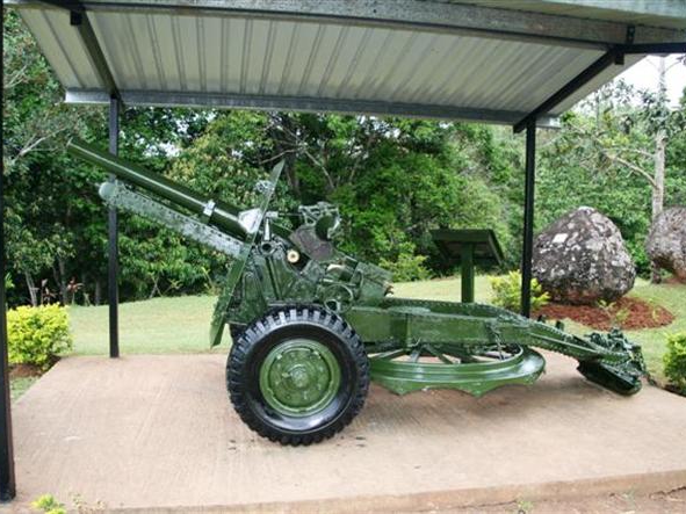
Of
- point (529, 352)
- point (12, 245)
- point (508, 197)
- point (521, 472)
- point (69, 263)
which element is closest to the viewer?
point (521, 472)

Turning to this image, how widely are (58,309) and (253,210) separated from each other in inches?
122

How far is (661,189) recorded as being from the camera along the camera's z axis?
48.7 ft

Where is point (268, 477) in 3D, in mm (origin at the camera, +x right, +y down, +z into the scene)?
(-428, 1270, 3836)

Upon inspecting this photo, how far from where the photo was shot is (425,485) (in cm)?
376

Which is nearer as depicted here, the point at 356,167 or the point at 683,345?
the point at 683,345

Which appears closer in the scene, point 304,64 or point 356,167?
point 304,64

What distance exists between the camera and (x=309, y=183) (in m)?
18.5

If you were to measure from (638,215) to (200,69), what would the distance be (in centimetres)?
1877

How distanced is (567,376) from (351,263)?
2.61m

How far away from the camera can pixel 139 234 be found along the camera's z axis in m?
16.6

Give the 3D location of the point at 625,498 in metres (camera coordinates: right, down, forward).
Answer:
(1.63, 1.40, 3.88)

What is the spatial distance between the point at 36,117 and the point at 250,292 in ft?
35.3

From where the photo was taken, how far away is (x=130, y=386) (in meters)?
5.59

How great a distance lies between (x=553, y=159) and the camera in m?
20.0

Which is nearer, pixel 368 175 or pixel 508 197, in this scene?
pixel 368 175

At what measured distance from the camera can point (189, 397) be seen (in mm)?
5354

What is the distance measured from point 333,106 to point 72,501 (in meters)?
4.39

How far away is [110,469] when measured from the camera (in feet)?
12.6

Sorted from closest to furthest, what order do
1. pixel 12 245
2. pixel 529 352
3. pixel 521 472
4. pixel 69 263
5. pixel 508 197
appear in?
pixel 521 472, pixel 529 352, pixel 12 245, pixel 69 263, pixel 508 197

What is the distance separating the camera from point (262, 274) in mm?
4770

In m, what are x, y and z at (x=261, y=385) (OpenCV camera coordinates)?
(-0.53, 0.84, 4.33)

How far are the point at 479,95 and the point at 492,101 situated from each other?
0.23m
